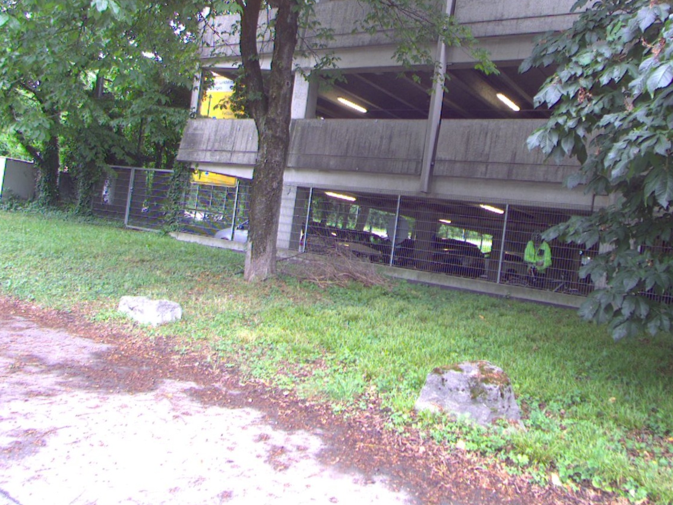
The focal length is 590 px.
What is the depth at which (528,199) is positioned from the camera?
11.3 metres

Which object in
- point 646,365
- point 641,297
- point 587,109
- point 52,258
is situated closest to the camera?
point 587,109

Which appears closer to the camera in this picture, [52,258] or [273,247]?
[273,247]

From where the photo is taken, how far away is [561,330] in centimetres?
742

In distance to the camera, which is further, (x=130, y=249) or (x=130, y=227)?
(x=130, y=227)

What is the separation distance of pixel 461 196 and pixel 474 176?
522 millimetres

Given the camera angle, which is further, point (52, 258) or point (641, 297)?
point (52, 258)

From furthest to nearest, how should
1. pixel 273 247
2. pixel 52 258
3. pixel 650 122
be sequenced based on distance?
pixel 52 258 → pixel 273 247 → pixel 650 122

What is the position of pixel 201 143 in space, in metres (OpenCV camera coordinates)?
(-3.73, -2.94, 16.72)

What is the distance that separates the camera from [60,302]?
7200 mm

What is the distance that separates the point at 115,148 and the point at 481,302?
13.6 meters

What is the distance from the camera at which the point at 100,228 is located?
58.3 feet

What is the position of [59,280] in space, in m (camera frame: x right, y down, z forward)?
(-3.87, 0.37, 8.60)

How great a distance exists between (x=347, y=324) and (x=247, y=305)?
1.50m

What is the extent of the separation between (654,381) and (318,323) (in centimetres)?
350

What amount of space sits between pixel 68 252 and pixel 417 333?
7489 mm

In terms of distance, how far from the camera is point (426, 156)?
12.3 m

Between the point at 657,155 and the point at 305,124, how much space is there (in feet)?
38.3

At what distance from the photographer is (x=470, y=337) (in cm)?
659

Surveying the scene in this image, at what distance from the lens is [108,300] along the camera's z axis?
751 cm

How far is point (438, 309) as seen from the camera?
8169mm

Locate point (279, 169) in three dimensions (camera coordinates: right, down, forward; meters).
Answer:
(-0.85, -1.23, 8.98)

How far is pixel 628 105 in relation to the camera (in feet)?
12.4
